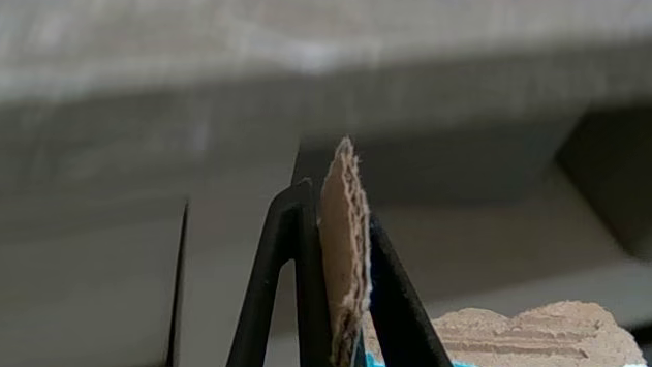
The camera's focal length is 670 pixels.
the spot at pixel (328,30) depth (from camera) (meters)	0.232
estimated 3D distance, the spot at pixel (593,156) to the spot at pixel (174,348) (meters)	0.587
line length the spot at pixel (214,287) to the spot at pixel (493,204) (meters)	0.495
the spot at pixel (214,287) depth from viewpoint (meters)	0.365
